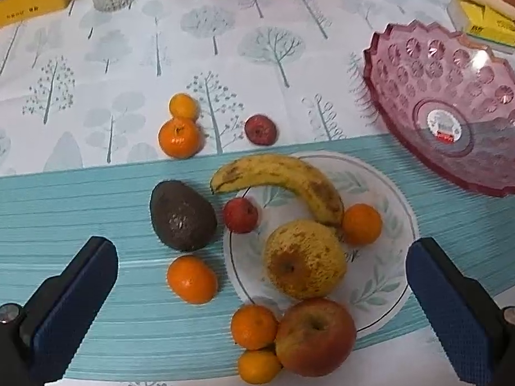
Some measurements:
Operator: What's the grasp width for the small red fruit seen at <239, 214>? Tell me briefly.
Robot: Approximately 3.3 cm.
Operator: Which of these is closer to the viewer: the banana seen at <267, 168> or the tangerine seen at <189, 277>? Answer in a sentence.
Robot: It looks like the tangerine is nearer.
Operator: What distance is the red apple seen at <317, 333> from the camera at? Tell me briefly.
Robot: Roughly 23.1 cm.
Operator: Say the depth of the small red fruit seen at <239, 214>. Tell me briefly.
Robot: About 31.1 cm from the camera.
